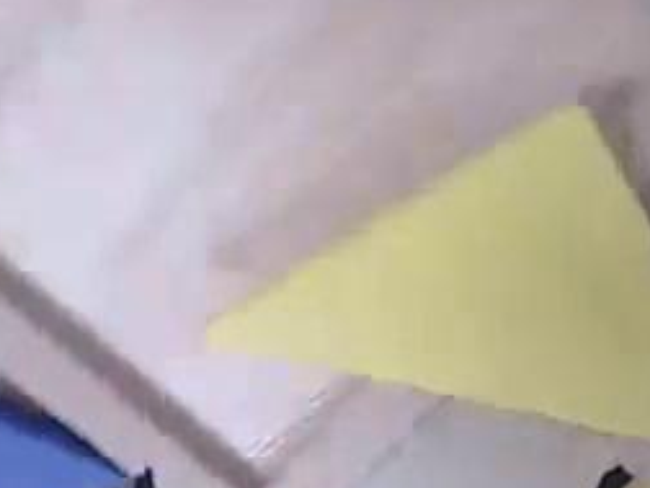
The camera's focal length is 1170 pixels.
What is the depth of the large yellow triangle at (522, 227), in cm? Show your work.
True span ≈ 4.8 cm
Opposite edges: (483, 405), (548, 115)
Span in the image = √((548 − 483)² + (405 − 115)²) = 297 px
Distance from the camera = focal length × true span / span in the image = 1170 × 4.8 / 297 = 18.9 cm
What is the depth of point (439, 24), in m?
0.181
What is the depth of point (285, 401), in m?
0.206
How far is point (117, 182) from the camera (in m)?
0.193
